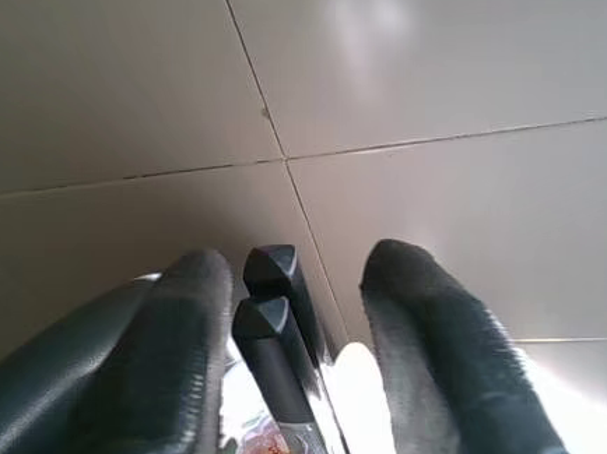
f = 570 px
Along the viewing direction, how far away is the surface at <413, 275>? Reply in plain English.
Depth: 87 mm.
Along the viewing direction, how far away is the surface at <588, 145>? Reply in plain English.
Depth: 288 mm.
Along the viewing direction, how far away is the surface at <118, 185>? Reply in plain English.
Depth: 348 mm.
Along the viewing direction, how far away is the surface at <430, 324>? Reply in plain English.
Depth: 74 mm.
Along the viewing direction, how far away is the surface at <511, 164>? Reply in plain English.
Depth: 302 mm.
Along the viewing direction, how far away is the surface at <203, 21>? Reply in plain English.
Depth: 249 mm.
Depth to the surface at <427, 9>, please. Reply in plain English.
The camera is 236 mm from the surface at <427, 9>.
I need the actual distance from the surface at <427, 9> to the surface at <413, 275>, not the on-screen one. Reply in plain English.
I get 181 mm.
